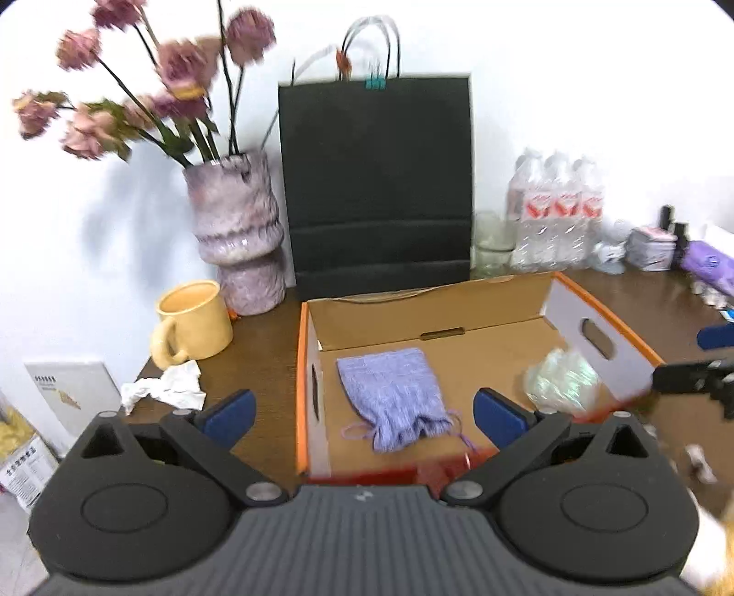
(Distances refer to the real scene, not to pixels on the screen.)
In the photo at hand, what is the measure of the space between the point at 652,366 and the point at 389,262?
364 millimetres

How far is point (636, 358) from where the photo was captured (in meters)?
0.27

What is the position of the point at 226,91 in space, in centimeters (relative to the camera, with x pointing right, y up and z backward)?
(-22.3, 34.8, -43.9)

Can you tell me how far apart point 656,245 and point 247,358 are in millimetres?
809

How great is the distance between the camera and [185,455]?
7.1cm

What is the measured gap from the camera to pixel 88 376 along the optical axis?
691mm

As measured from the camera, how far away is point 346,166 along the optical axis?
42.1 cm

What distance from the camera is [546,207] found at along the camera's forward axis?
0.51 m

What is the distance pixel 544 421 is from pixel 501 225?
21.35 inches

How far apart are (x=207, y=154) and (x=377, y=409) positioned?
0.37m

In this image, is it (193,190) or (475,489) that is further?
(193,190)

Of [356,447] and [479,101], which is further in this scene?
[479,101]

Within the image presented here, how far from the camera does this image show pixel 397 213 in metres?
0.45

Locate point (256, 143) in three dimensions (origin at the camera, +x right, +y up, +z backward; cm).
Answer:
(-17.5, 26.2, -48.5)

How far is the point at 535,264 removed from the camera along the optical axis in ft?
1.94

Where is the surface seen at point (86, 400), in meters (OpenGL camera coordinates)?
(-0.819, -0.274, -0.731)

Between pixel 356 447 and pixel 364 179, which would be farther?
pixel 364 179

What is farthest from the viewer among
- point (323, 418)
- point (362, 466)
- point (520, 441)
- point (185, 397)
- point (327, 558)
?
point (185, 397)

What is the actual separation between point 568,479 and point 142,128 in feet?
1.63

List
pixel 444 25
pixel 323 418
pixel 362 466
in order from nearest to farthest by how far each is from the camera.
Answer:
1. pixel 362 466
2. pixel 323 418
3. pixel 444 25

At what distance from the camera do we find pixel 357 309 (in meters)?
0.40

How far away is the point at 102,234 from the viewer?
20.93 inches

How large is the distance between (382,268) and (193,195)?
11.38 inches
